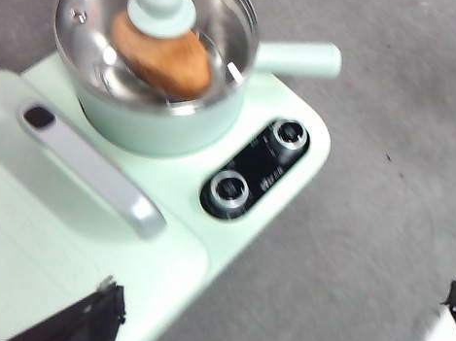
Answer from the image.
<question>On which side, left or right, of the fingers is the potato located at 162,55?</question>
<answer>Left.</answer>
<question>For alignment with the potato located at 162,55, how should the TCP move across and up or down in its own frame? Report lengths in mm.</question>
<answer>Left 98 millimeters; up 48 millimeters.</answer>
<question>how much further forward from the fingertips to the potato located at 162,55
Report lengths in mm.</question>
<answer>253 millimeters.</answer>
